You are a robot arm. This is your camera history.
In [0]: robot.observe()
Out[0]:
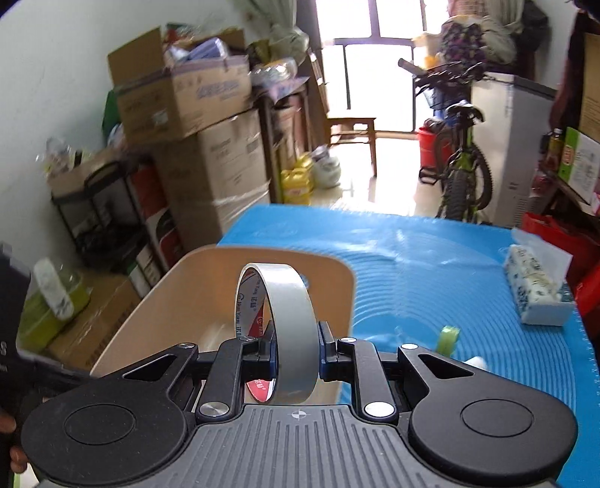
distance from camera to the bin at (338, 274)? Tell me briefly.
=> Roughly 27.8 centimeters from the viewpoint.
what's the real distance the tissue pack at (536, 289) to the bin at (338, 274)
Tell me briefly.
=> roughly 29.0 centimeters
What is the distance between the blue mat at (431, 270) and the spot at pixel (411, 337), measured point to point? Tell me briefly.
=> Approximately 14.0 centimeters.
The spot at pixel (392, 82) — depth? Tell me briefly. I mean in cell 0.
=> I'd say 239.2 centimeters.
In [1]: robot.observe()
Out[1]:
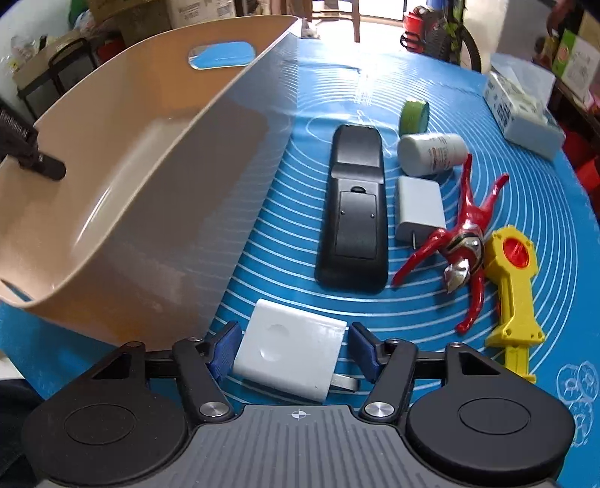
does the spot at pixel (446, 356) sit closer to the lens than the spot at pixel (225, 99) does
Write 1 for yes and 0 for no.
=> 1
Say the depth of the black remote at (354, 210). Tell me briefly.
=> The camera is 19.1 centimeters from the black remote at (354, 210).
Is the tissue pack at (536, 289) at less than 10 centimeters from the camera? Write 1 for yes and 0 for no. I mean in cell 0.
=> 0
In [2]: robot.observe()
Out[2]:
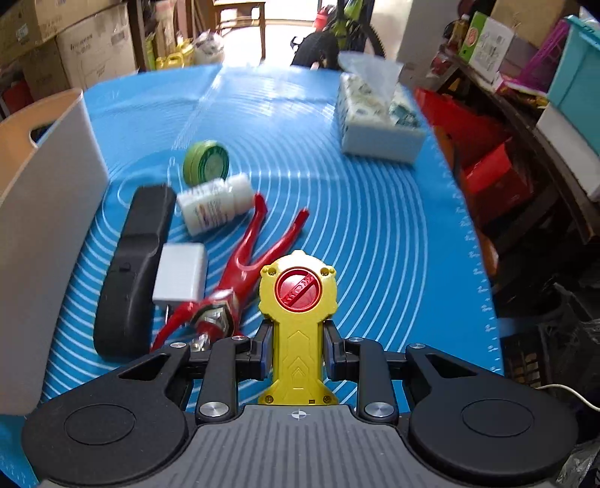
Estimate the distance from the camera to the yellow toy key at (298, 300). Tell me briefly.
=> 12.6 centimeters, roughly.
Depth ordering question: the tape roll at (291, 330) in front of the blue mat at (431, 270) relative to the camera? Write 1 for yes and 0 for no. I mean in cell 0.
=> 1
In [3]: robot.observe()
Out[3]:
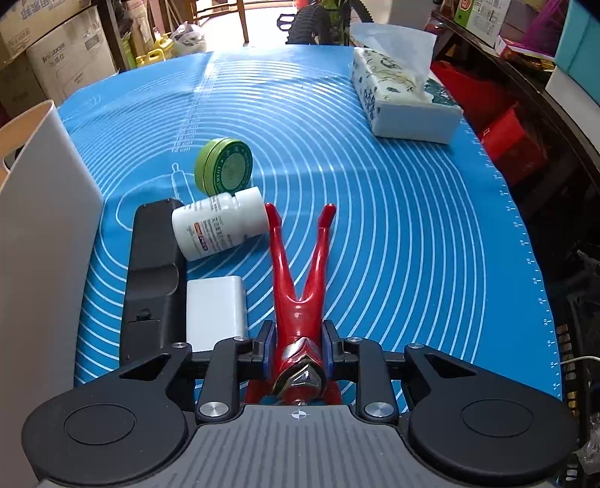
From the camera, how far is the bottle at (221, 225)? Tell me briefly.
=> 16.7 centimeters or so.
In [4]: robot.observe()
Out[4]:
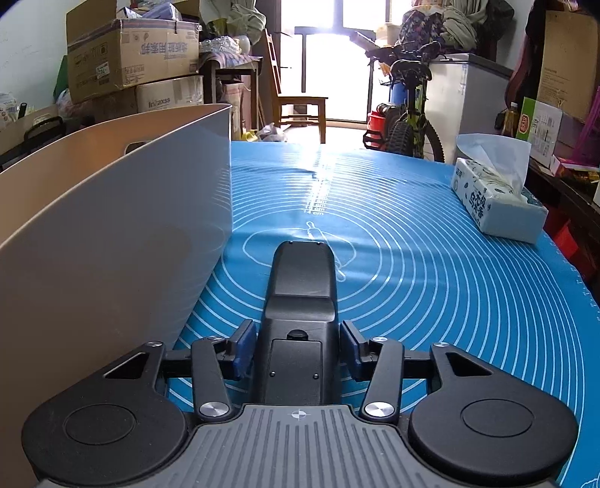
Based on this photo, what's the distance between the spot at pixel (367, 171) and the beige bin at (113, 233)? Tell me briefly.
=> Roughly 38.0 centimeters.
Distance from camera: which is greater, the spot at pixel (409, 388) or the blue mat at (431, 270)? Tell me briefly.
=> The blue mat at (431, 270).
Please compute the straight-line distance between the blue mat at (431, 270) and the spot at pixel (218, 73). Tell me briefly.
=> About 132.0 centimeters apart.
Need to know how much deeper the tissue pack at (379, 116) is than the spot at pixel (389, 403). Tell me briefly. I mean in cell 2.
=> About 20.3 centimeters further away.
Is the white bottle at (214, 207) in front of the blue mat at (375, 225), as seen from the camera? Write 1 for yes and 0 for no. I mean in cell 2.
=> 1
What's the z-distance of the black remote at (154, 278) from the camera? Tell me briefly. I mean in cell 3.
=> Depth: 17.4 centimeters.
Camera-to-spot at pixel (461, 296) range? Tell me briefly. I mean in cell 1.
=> 17.3 centimeters, roughly.
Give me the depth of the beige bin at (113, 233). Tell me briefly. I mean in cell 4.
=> Somewhere near 8.4 centimeters.
